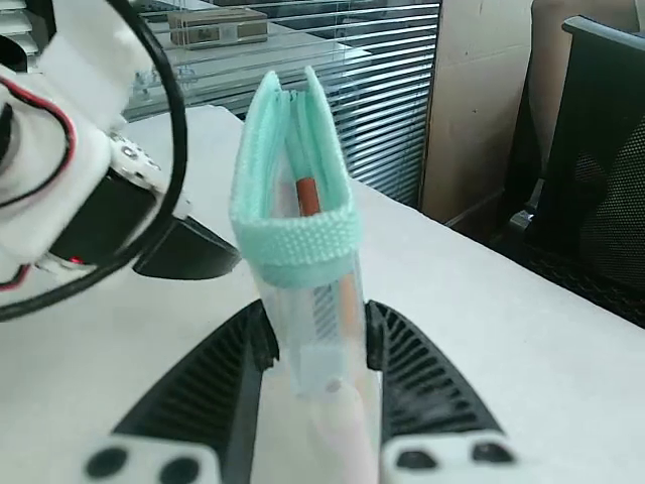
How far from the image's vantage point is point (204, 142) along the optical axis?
1.575 ft

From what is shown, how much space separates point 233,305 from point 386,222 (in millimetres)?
158

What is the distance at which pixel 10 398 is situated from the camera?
0.835 feet

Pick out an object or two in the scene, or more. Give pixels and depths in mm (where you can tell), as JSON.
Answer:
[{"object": "brown pencil", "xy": [304, 197]}, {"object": "mint pouch", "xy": [297, 232], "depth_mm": 94}]

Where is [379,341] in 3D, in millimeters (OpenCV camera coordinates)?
(13, 26, 120)

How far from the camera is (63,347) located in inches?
11.15

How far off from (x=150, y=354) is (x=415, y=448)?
0.246 metres

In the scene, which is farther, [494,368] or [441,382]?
[494,368]

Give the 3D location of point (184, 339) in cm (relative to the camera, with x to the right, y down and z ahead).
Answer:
(-9.5, 6.3, 29.5)

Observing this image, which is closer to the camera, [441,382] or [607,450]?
[441,382]

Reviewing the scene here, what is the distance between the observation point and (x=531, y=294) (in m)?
0.351

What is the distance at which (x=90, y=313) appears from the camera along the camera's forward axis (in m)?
0.304

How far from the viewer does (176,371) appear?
0.332 ft

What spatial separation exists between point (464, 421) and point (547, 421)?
22.6 centimetres

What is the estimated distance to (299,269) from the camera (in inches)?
3.90

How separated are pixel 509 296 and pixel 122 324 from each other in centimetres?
27.8

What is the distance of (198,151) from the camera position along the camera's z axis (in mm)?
467

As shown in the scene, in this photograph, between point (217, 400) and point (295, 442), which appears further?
point (295, 442)
